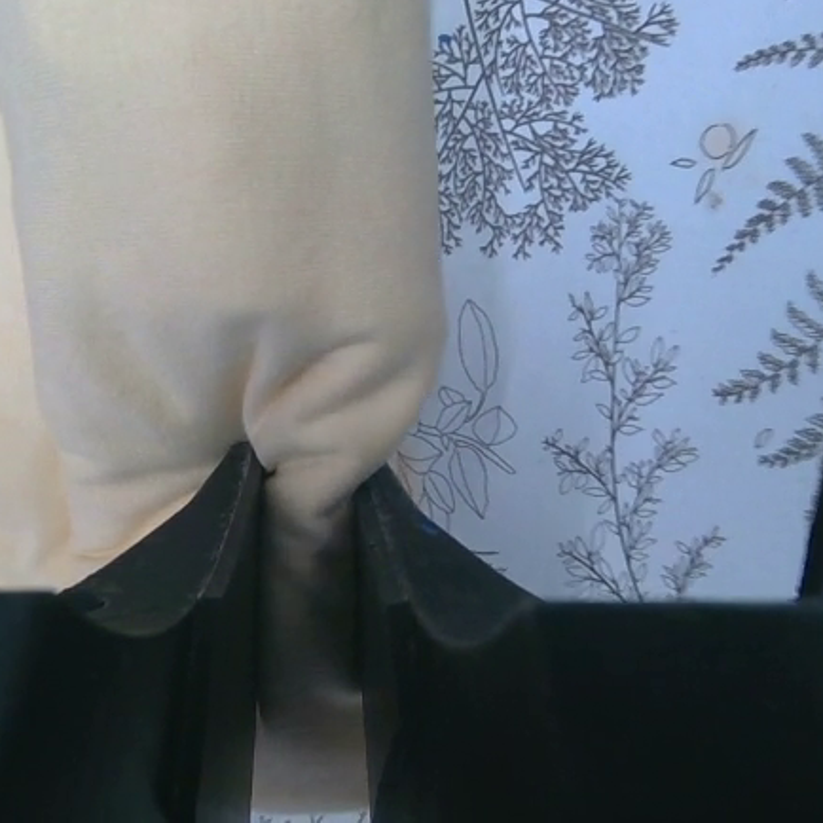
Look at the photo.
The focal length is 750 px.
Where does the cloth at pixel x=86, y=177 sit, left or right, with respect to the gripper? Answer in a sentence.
Relative to the end effector, the cloth at pixel x=86, y=177 falls on the left.

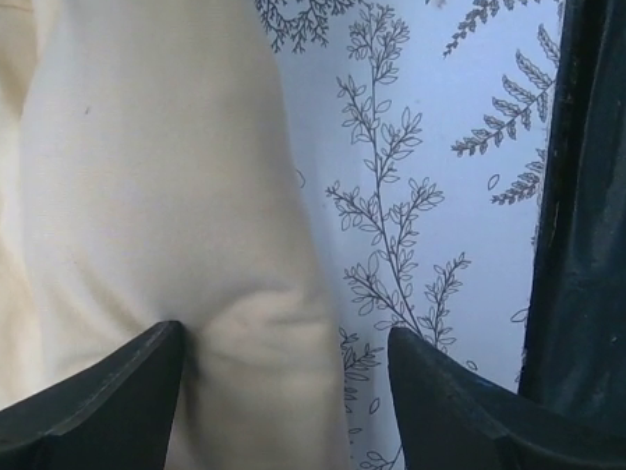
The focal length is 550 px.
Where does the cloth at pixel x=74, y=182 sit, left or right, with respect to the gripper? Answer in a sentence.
Relative to the end effector, the cloth at pixel x=74, y=182 falls on the left.

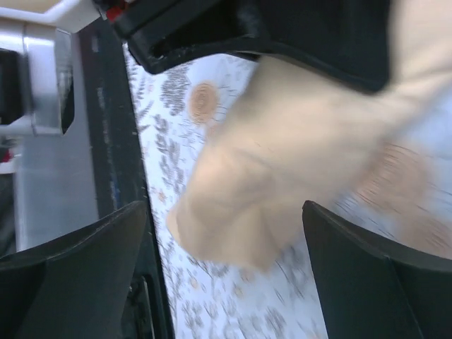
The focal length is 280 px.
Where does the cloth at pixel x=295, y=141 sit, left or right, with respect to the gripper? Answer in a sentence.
Relative to the end effector, the cloth at pixel x=295, y=141 falls on the right.

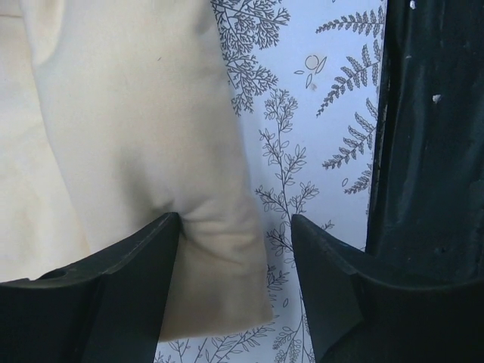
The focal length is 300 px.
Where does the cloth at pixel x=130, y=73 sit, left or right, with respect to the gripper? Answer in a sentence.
Relative to the end effector, the cloth at pixel x=130, y=73 falls on the left.

